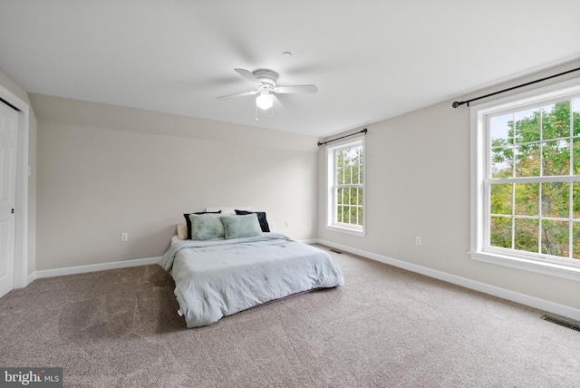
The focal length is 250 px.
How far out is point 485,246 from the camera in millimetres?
3008

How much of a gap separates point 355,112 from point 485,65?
5.40 feet

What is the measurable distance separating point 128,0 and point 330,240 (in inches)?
183

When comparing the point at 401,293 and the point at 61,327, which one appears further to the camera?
the point at 401,293

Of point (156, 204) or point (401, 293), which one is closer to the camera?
point (401, 293)

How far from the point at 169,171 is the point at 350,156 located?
3.30m

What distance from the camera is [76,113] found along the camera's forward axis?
3.37 meters

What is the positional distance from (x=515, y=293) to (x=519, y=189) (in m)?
1.10

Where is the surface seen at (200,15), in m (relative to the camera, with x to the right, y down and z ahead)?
(-0.62, -1.23, 1.75)

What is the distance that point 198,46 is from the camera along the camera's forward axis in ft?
6.90

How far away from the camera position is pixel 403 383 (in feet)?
5.03

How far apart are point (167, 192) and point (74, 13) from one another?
2738mm

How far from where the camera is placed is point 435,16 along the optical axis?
5.71ft

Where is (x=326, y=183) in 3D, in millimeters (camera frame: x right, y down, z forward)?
(778, -221, 5383)

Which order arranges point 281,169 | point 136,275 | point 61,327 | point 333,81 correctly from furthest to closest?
point 281,169 → point 136,275 → point 333,81 → point 61,327

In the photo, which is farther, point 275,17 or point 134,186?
point 134,186

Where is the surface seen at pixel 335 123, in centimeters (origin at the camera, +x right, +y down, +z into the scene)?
(79, -121, 438)

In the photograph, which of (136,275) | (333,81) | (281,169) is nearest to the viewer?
(333,81)

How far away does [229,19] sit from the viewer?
1788 millimetres

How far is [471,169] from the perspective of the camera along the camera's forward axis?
299 cm

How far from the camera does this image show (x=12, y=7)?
1.67 m

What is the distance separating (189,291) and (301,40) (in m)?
2.27

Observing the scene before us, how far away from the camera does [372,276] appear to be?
3.45m
